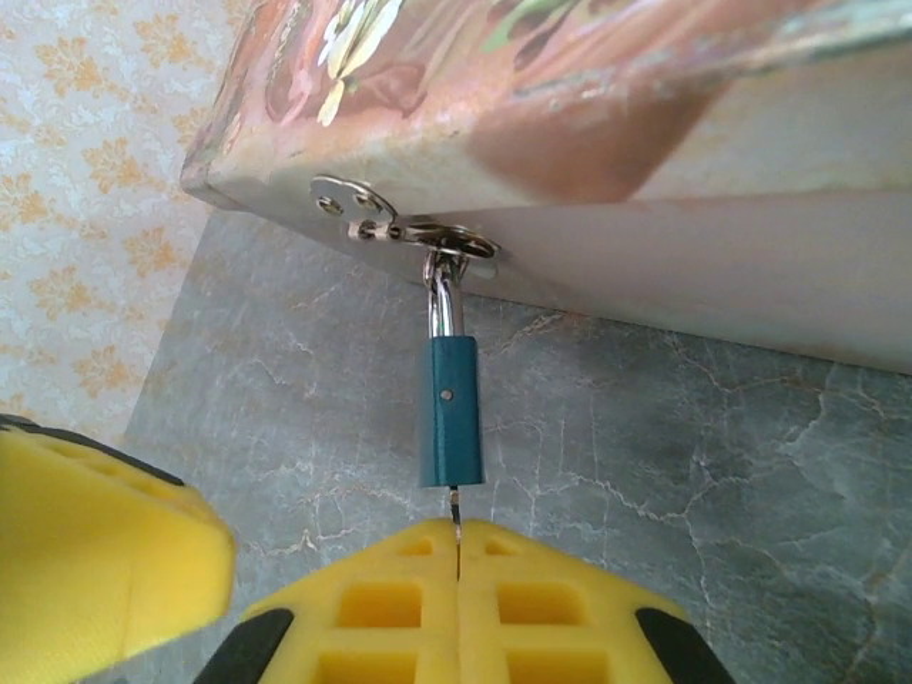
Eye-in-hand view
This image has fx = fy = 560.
Straight-line distance, gripper fingertips to the hasp located at (406, 228), in cm? Use a full sentence.
=> The straight-line distance between the gripper tips and the hasp located at (406, 228) is 5.5 centimeters.
From the fingertips, how far forward (along the gripper axis) is the small blue-green padlock located at (451, 411), in cm? Use a full sentence.
=> Along where the gripper points, the separation between its tips and the small blue-green padlock located at (451, 411) is 0.6 centimeters.
Looking at this wrist-camera photo, should the end effector go up or down to be pointed right at the small blue-green padlock located at (451, 411)? Use a full sentence.
=> For the jaws to point directly at the small blue-green padlock located at (451, 411), the camera frame direction is up.
Give the lateral move that would center the gripper on the small blue-green padlock located at (451, 411). (Unit: cm) Use a full sentence.
=> To line the gripper up with the small blue-green padlock located at (451, 411), it needs to move 0.2 centimeters left.
